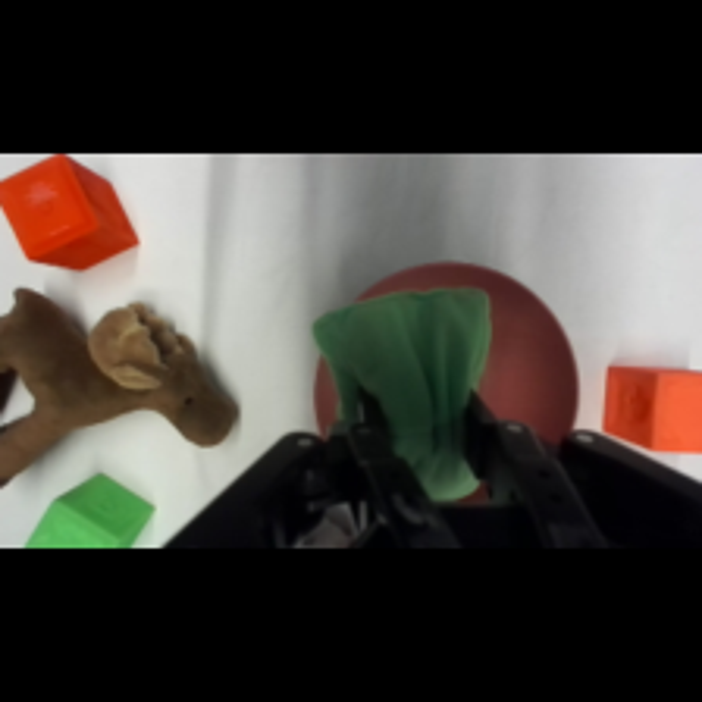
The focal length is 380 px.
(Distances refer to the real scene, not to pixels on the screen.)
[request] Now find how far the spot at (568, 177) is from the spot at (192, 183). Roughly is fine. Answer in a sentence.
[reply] Taking depth into account, the spot at (192, 183) and the spot at (568, 177) are 30 cm apart.
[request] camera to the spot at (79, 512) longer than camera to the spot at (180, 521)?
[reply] Nope
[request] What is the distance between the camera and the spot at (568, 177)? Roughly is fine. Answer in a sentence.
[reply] The camera is separated from the spot at (568, 177) by 30 cm.
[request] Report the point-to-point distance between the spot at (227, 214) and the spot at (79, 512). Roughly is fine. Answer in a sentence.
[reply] The distance separating the spot at (227, 214) and the spot at (79, 512) is roughly 25 cm.
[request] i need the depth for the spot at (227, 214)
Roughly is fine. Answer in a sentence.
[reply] The z-distance from the camera to the spot at (227, 214) is 31 cm.
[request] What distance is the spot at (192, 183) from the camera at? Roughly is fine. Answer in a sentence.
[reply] The distance between the lens and the spot at (192, 183) is 31 cm.
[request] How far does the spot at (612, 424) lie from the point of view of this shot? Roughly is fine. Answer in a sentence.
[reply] The spot at (612, 424) sits 31 cm from the camera.
